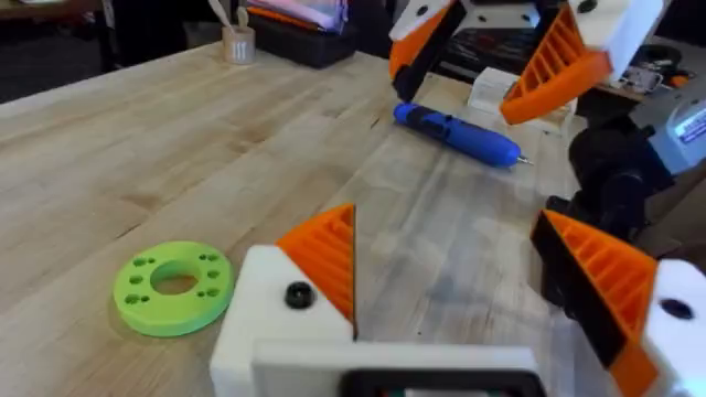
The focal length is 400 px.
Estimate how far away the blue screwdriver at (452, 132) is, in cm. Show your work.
Physical size ~ 22.8 cm
Edge pixels: (394, 109), (530, 164)
Apparent size = sqrt((530 - 394)**2 + (164 - 109)**2) = 147 px
Depth = focal length * physical size / apparent size = 400 * 22.8 / 147 = 62.0 cm
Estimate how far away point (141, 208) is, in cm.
40.1
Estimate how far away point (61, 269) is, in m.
0.330
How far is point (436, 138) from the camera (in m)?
0.623
